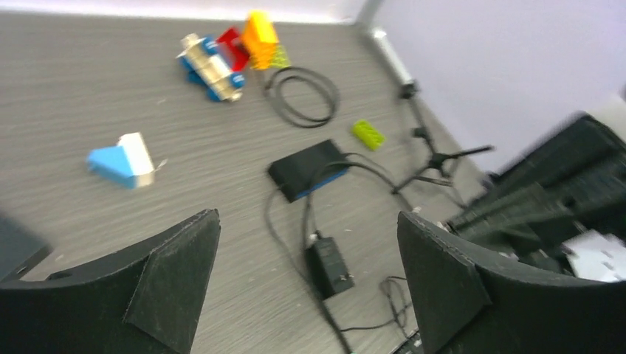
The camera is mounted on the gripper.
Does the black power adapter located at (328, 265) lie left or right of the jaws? Right
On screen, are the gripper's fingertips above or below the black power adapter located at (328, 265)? Above
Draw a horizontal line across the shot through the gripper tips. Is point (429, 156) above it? Yes
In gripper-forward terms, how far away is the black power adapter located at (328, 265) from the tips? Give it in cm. 9.8 cm
